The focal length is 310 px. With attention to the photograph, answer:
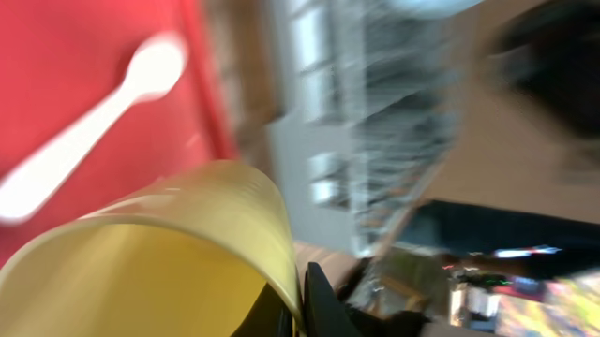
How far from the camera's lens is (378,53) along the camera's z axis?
0.461m

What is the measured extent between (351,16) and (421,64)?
1.145ft

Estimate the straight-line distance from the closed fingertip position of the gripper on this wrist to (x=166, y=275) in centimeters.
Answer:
5.9

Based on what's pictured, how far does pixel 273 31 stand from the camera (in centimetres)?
29.6

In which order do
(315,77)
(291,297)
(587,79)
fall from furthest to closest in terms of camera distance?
1. (315,77)
2. (587,79)
3. (291,297)

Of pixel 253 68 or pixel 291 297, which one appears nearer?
pixel 291 297

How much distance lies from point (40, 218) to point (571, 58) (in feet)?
1.079

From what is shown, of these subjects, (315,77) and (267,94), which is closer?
(315,77)

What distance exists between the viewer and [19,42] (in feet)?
0.544

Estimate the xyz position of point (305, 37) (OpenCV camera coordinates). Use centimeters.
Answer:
(0.5, -12.1, 28.0)

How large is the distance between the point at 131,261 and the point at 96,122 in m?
0.129

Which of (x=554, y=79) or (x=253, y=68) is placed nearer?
(x=554, y=79)

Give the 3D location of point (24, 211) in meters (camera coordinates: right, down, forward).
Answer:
(-0.161, 0.024, 0.176)

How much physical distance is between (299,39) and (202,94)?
0.337 feet

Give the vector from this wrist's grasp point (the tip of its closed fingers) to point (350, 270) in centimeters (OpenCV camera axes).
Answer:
(9.4, 15.4, 47.1)

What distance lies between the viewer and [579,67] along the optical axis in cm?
17.4

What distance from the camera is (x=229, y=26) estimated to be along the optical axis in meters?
0.278

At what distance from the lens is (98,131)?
201mm

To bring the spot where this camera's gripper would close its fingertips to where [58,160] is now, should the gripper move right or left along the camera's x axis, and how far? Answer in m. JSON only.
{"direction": "left", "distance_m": 0.148}

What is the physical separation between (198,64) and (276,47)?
0.086 metres

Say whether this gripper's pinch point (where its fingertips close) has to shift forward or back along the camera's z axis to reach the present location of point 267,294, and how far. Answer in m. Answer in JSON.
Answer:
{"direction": "back", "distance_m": 0.024}

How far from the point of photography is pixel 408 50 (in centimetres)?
52.2

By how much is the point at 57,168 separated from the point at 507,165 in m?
0.854

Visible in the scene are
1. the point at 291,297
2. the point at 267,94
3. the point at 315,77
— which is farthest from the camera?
the point at 267,94

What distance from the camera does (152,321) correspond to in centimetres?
11.0

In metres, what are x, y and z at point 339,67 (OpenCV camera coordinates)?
(0.036, -0.092, 0.275)

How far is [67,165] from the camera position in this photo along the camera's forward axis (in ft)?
0.621
